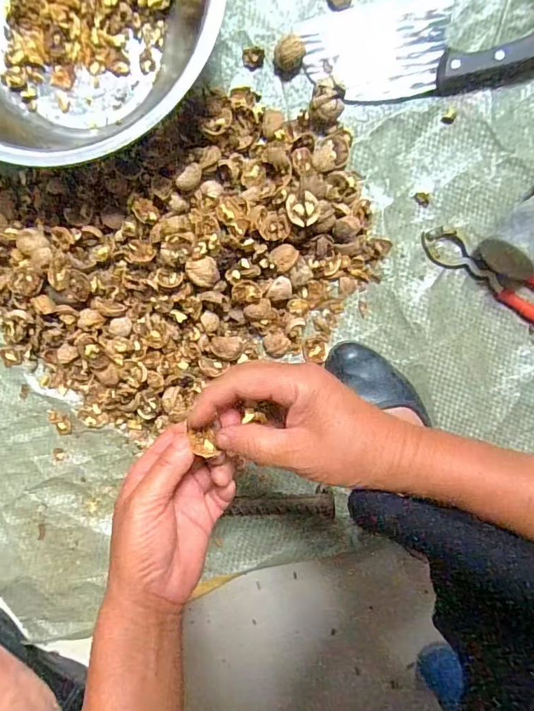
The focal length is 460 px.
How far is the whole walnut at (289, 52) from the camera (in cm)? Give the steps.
Endpoints: (288, 34), (288, 71)
Actual size ≈ 3.7 cm
Size in pixels = 71 - 34 = 37 px
Distance from the camera = focal length × actual size / size in pixels = 460 × 3.7 / 37 = 46.0 cm
